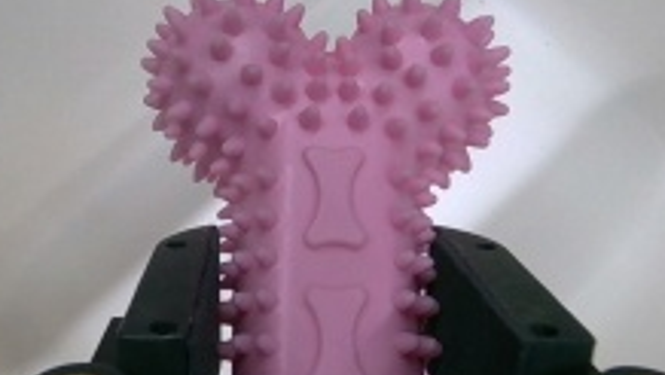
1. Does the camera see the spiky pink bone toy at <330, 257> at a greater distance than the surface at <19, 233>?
No
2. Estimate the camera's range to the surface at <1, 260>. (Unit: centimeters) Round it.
~22 cm
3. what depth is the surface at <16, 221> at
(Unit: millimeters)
~219 mm
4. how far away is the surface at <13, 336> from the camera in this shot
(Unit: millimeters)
~214 mm
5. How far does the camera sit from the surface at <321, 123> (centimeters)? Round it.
~8 cm
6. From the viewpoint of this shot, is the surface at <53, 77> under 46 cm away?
Yes
